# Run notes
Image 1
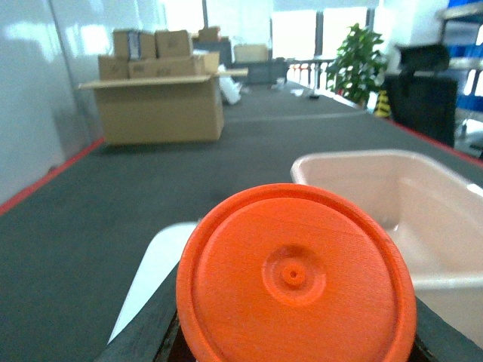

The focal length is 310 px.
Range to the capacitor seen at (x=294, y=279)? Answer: Approx. 6.5 cm.
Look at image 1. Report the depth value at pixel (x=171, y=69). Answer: Approx. 111.0 cm.
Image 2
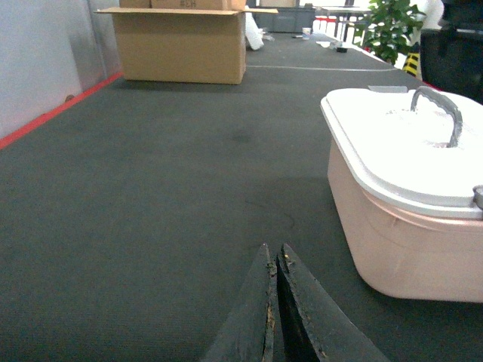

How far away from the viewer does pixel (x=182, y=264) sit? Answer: Approx. 39.7 cm.
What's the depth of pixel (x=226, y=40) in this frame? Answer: Approx. 106.2 cm.
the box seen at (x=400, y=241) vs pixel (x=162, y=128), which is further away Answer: Pixel (x=162, y=128).
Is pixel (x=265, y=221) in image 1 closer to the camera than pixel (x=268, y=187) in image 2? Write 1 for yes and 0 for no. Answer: 1
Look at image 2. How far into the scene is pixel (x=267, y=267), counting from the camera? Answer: Approx. 8.6 cm.
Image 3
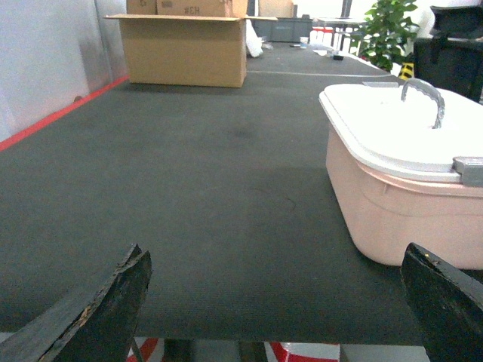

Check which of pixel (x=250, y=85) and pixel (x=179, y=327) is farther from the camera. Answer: Pixel (x=250, y=85).
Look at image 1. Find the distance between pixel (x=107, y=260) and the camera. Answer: Approx. 55.0 cm.
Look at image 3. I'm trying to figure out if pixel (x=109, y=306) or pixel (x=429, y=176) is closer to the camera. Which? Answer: Pixel (x=109, y=306).
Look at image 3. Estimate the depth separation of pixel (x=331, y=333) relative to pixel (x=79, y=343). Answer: Approx. 27.5 cm.
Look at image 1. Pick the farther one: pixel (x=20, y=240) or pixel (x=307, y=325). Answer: Pixel (x=20, y=240).
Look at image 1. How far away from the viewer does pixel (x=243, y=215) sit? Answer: Approx. 6.9 cm.
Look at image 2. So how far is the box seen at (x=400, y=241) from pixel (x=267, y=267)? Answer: Approx. 24.6 cm.
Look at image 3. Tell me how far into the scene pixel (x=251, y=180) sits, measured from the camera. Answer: Approx. 57.3 cm.
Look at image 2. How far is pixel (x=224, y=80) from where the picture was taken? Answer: Approx. 114.4 cm.
